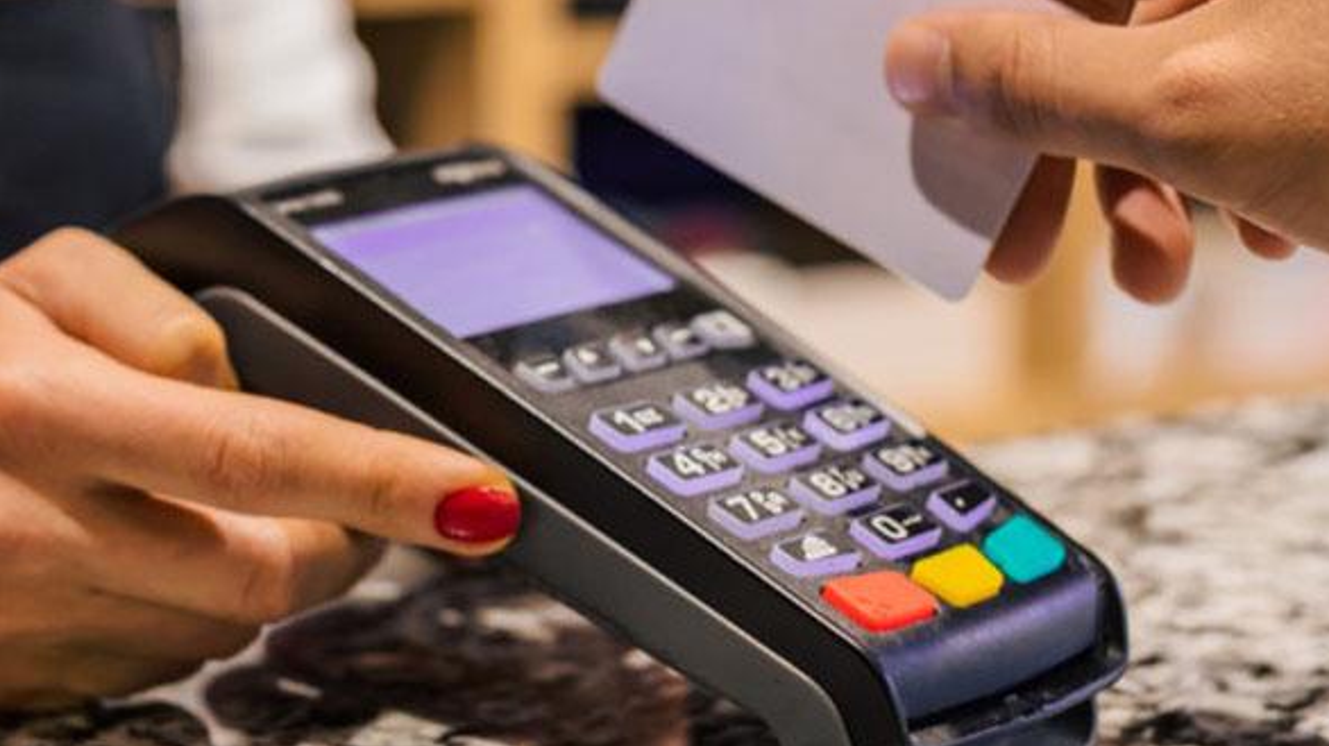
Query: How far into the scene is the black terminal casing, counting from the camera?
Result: About 68.1 cm.
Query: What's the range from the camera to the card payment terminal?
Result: About 69.0 cm.
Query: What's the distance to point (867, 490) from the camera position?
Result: About 70.1 cm.
